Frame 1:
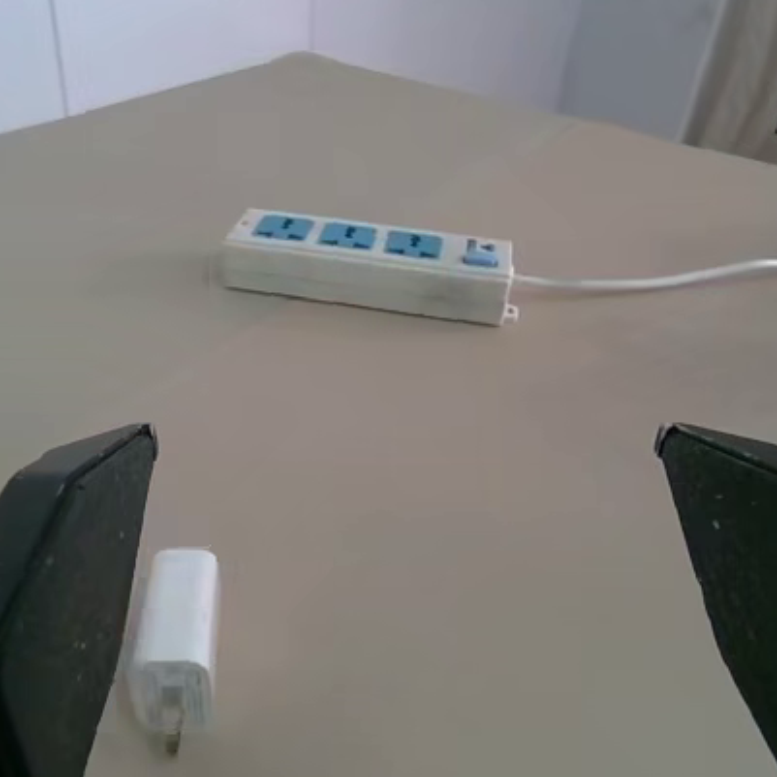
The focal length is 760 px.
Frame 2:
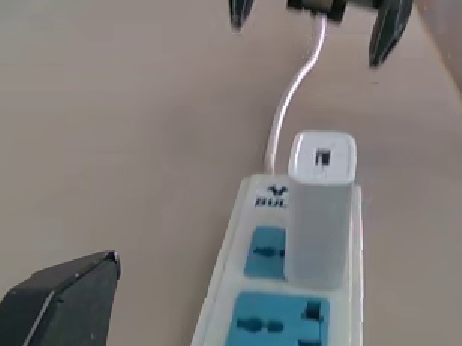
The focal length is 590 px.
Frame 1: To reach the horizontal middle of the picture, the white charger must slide right.
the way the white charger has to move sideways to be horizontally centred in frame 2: left.
